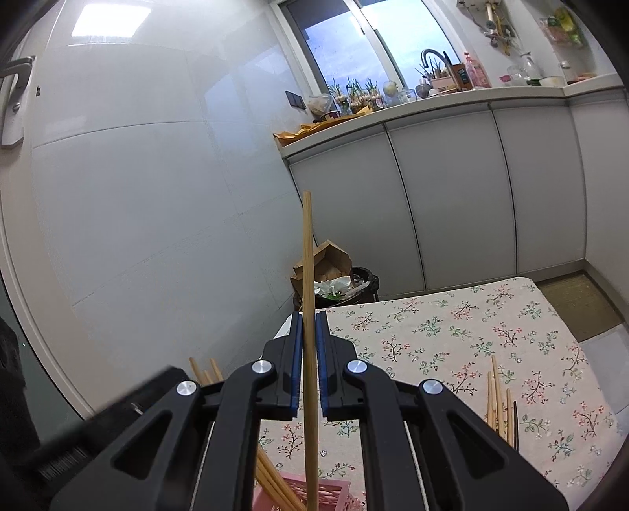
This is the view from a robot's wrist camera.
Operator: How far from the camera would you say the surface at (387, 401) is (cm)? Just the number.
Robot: 6.2
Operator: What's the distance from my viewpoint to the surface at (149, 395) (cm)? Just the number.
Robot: 8.8
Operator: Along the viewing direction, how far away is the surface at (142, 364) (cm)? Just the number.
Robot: 33.9
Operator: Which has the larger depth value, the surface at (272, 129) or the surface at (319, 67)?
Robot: surface at (319, 67)
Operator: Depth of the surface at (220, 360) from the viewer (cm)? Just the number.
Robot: 50.1
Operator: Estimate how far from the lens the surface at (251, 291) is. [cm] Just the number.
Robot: 63.6
